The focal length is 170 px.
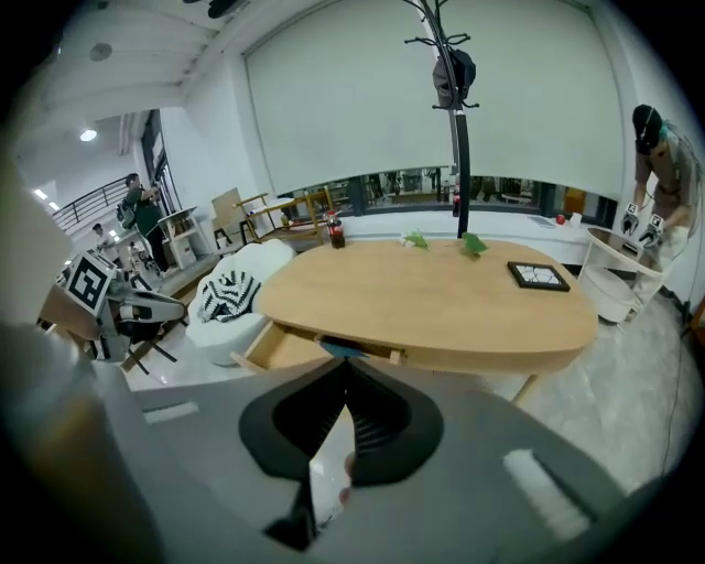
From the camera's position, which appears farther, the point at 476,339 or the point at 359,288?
the point at 359,288

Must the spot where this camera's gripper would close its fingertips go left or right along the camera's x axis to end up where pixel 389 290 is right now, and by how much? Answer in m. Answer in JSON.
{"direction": "right", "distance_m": 0.103}

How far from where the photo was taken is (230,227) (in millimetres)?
1496

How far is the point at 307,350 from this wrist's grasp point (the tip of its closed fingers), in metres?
0.33

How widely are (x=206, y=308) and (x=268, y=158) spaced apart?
149.5cm

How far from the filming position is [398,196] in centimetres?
136.1

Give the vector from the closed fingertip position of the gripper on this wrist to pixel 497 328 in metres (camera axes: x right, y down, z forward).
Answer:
(0.264, 0.044, 0.116)

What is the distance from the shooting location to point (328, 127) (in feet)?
3.48

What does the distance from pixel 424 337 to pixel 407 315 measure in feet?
0.19

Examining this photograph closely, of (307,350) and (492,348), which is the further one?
(307,350)

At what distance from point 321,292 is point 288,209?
1.75 meters

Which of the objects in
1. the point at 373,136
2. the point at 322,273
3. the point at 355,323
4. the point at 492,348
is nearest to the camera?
the point at 492,348

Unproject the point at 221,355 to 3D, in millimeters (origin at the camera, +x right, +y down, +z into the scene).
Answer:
(-625, 409, 657)

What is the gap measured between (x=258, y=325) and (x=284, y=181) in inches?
55.75

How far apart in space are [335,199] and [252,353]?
59.98 inches

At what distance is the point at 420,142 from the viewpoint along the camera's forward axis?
920 mm

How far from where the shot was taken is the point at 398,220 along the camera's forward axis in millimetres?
1167

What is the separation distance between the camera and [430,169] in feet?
3.67

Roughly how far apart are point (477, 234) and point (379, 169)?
2.768ft

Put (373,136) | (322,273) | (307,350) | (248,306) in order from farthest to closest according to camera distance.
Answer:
1. (373,136)
2. (248,306)
3. (322,273)
4. (307,350)

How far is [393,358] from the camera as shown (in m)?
0.27

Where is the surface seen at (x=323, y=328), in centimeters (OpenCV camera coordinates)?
(-4.9, 10.9, 31.2)

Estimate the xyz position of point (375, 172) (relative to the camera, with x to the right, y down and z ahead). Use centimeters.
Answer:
(20.6, -77.3, 116.0)

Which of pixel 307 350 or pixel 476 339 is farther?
pixel 307 350

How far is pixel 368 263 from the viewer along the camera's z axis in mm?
514

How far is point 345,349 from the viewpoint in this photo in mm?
351

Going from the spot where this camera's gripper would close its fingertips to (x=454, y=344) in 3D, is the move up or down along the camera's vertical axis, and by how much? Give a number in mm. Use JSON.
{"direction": "down", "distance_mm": 60}
